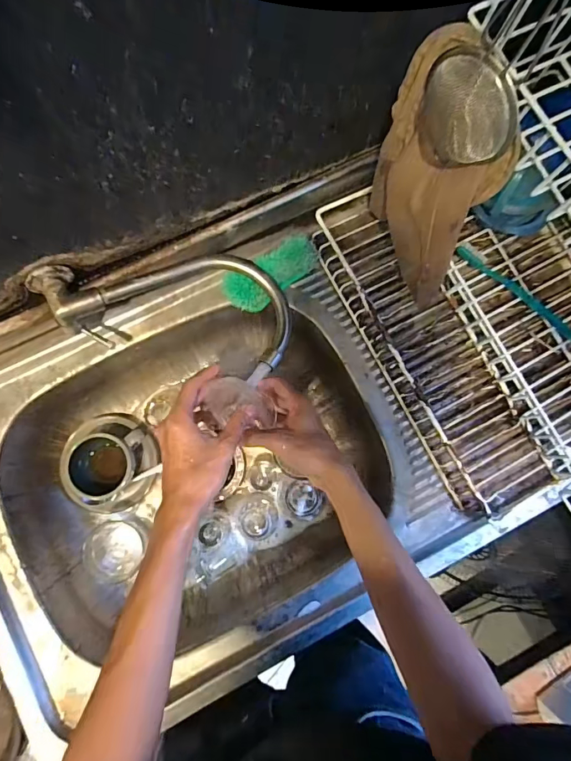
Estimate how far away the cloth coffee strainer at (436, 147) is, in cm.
44.8
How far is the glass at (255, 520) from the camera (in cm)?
62.8
